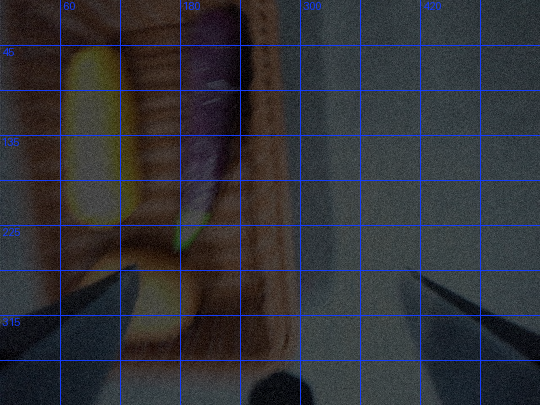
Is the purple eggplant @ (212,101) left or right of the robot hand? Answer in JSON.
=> {"estimate": "left"}
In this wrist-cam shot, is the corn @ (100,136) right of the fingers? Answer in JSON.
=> {"estimate": false}
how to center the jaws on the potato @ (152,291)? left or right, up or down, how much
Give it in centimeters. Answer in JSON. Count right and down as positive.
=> {"right_cm": -8.6, "down_cm": 8.3}
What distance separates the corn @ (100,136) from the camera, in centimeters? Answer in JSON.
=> {"estimate_cm": 27.1}
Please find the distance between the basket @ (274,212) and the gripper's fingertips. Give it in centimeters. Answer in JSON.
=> {"estimate_cm": 11.4}
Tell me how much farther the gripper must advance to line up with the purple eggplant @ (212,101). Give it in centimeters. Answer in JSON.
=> {"estimate_cm": 15.1}
